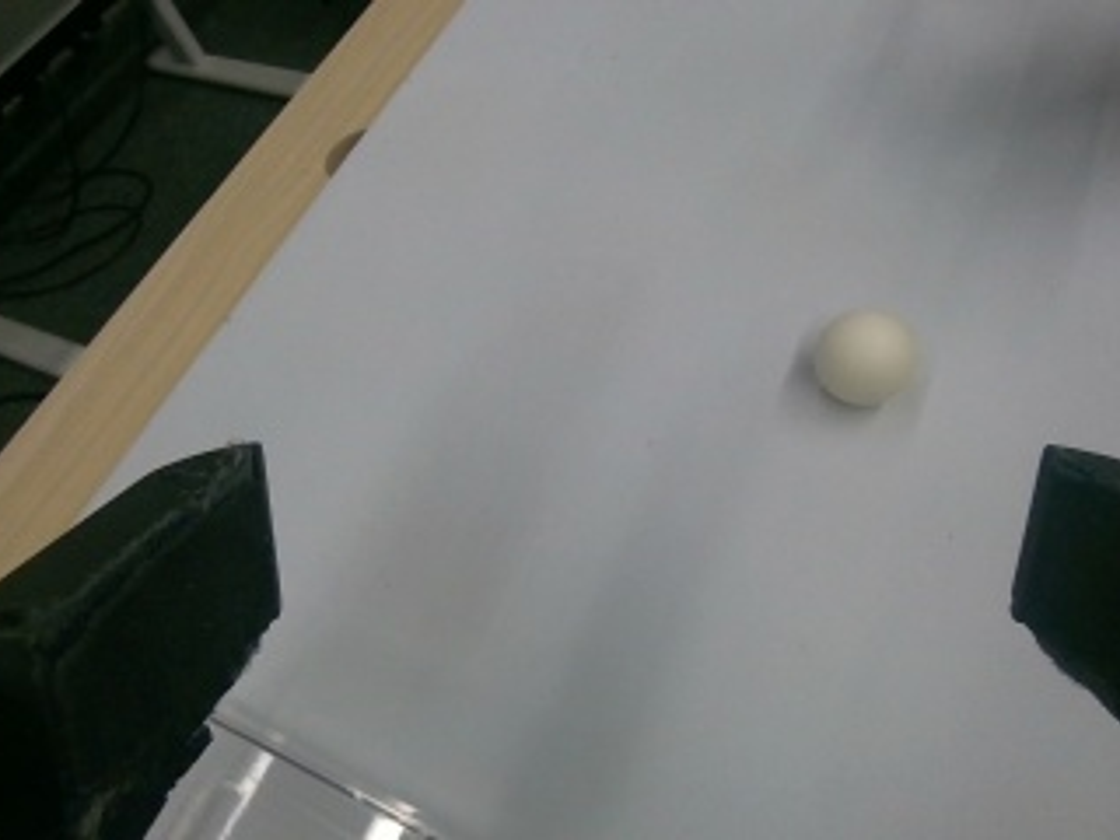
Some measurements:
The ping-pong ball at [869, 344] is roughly 40 mm across.
